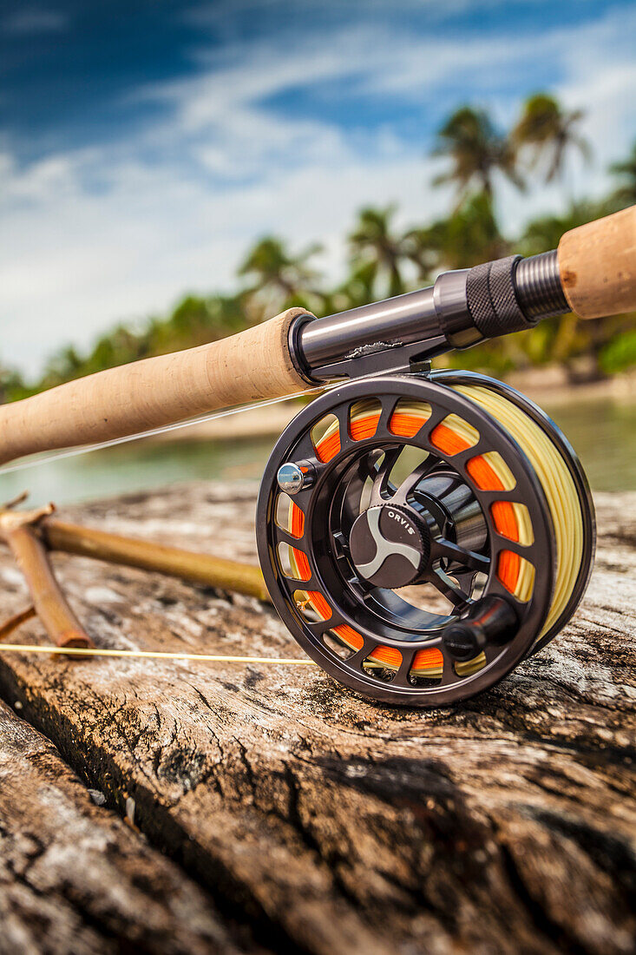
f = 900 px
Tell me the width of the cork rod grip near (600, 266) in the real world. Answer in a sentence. The real-world width of the cork rod grip near (600, 266) is close to 0.030 m.
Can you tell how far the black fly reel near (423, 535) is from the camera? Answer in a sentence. Seen from the camera, the black fly reel near (423, 535) lies at a depth of 0.270 m.
